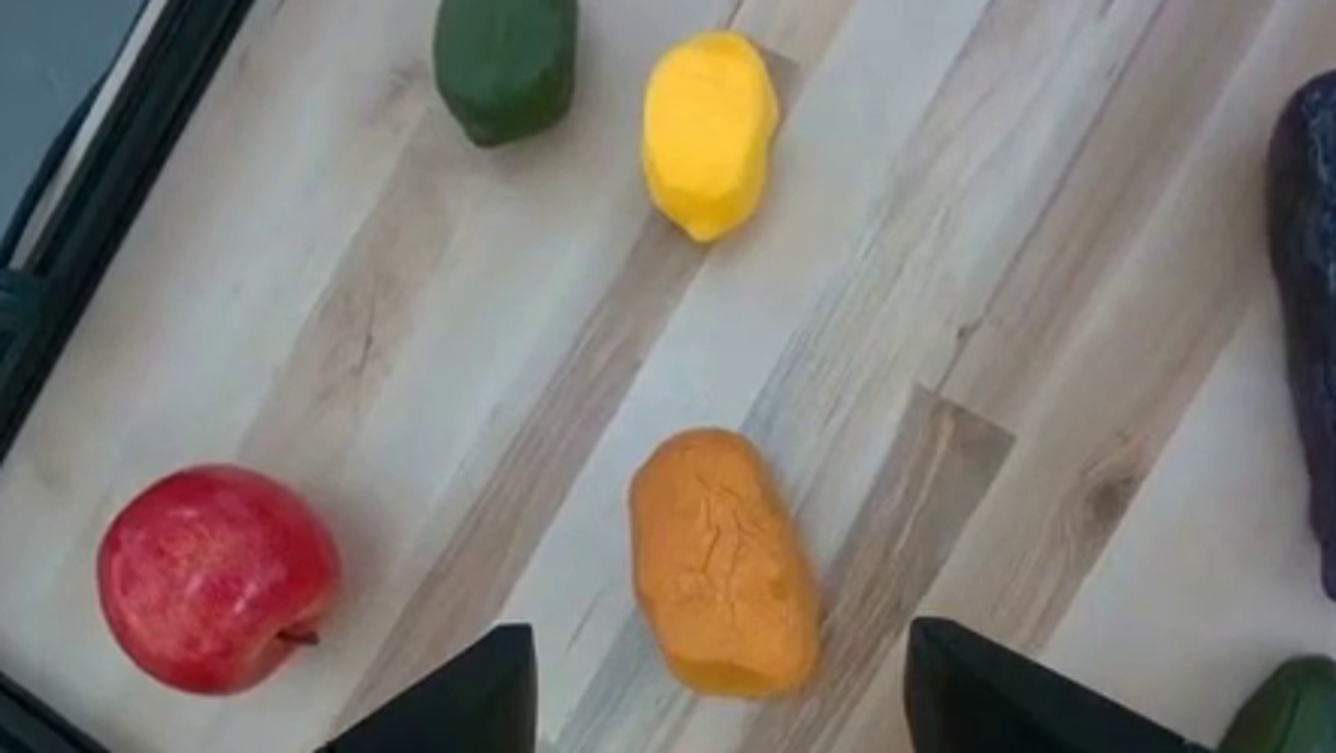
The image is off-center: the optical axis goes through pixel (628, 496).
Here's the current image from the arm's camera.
[request] What would the coordinates of the red apple be in the camera's reference frame (x right, y down, z forward), in centimetres?
[reply] [-13.8, 2.5, 32.9]
